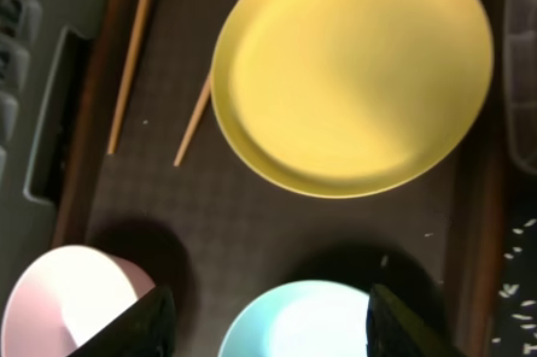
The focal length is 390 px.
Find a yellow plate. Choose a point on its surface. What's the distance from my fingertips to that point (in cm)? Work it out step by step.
Where the fingertips would meet: pixel (264, 319), depth ≈ 9.5 cm
Yellow plate: pixel (354, 57), depth ≈ 27.4 cm
Forward = object depth − fingertip depth = 27.4 − 9.5 = 17.9 cm
Right of the fingertips ≈ 6.2 cm
Down from the fingertips ≈ -11.8 cm
Total distance = √(forward² + right² + down²) = √(17.9² + 6.2² + (-11.8)²) = 22.3 cm
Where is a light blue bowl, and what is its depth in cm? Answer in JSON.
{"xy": [291, 352], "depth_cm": 25.7}
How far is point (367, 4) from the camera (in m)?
0.273
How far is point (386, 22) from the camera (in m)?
0.267
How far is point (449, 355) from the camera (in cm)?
6.2
